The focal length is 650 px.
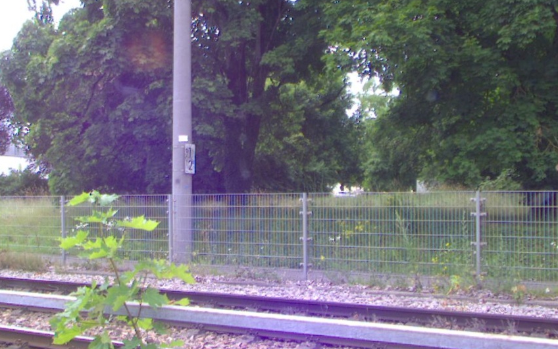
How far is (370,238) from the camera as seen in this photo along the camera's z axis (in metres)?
14.1

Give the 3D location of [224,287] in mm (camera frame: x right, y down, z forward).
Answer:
(-869, 1720, 10159)

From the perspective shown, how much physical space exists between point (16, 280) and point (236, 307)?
161 inches

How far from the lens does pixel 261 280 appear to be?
1064cm

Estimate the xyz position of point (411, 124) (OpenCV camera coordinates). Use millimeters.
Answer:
(2853, -1055, 14828)

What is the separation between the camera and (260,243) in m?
15.0

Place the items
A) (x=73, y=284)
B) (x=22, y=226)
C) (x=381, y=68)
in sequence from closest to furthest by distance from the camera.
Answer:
(x=73, y=284)
(x=381, y=68)
(x=22, y=226)

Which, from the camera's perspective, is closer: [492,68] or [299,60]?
[492,68]

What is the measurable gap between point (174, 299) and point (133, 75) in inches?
330

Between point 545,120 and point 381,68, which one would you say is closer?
point 381,68

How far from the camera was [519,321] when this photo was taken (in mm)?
7252

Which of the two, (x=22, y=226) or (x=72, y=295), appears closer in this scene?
(x=72, y=295)

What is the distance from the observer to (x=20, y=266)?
39.6ft

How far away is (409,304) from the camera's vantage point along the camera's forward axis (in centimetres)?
878

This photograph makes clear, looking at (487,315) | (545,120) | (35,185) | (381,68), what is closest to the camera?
(487,315)

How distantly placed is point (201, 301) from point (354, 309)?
2.15 metres

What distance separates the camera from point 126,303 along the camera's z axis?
886 cm

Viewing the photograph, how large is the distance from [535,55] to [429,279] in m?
5.98

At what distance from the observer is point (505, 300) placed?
898 centimetres

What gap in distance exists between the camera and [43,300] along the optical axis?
9.11 meters

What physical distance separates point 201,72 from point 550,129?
25.6 feet

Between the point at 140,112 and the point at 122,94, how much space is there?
2.43 m

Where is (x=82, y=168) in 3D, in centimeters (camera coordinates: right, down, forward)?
(-524, -16, 1669)
